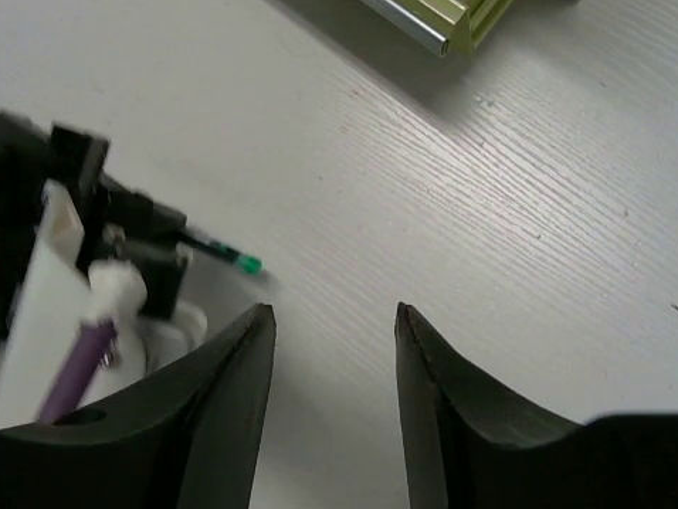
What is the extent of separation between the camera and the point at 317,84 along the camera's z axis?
1.059 ft

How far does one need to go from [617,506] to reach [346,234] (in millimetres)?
280

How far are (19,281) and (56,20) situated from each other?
259mm

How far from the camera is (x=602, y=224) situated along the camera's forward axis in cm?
27.9

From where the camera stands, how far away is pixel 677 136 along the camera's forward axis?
27.4 cm

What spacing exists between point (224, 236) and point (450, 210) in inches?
5.17

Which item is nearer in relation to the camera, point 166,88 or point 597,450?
point 597,450

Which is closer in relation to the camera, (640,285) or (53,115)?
(640,285)

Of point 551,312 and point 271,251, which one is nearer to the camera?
point 551,312

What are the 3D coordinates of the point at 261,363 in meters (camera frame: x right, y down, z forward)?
(-0.018, 0.026, 0.132)

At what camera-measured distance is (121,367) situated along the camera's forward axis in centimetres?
13.9

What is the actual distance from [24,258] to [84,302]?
6.8 cm

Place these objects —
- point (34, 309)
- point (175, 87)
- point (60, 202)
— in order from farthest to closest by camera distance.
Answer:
point (175, 87), point (60, 202), point (34, 309)

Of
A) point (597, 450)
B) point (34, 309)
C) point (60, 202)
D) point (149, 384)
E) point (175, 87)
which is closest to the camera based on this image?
point (597, 450)

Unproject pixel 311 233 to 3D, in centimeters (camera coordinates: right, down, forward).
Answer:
(-1.5, -1.2, 31.7)

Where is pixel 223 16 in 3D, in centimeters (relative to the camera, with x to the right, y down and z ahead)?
(-7.1, -14.6, 34.1)

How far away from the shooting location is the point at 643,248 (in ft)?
0.896

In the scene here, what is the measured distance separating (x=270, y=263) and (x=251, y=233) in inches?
0.83

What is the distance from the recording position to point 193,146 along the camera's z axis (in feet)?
1.113

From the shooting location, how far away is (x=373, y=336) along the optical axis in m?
0.303

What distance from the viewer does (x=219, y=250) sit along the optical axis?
0.301 m

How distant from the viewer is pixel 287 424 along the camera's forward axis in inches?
12.24

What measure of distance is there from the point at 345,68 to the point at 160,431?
28.3cm
